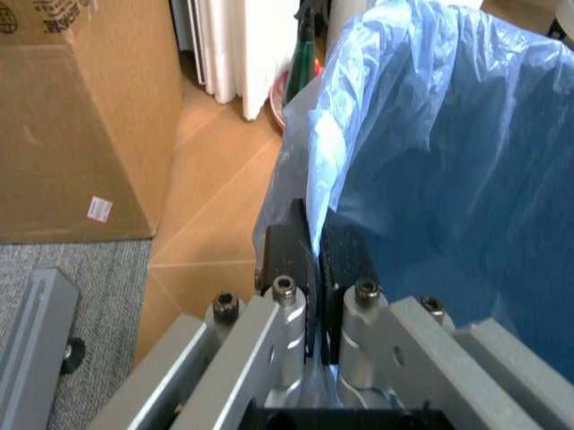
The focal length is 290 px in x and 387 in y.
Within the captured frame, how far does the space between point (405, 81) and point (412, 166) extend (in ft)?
0.191

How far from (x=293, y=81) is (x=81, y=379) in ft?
1.797

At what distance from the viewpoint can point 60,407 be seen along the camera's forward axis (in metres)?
0.406

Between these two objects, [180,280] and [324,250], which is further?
[180,280]

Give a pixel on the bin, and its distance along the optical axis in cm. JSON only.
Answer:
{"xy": [439, 153], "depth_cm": 19.4}

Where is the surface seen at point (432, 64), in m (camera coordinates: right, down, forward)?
(0.078, -0.060, 0.152)

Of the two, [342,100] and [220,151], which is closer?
[342,100]

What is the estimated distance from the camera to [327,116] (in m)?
0.114

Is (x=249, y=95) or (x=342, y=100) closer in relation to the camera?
(x=342, y=100)

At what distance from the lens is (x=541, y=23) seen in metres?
1.034

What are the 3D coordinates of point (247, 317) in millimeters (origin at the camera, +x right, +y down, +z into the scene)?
(-10, 20, 78)

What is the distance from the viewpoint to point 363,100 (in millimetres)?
146

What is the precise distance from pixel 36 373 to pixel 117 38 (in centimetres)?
33.8

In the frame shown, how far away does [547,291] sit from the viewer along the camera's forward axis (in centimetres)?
20.4

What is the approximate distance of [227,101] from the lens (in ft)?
2.318

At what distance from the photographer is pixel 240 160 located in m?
0.630

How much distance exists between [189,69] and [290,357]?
0.781 m

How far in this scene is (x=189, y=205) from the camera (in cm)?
56.6
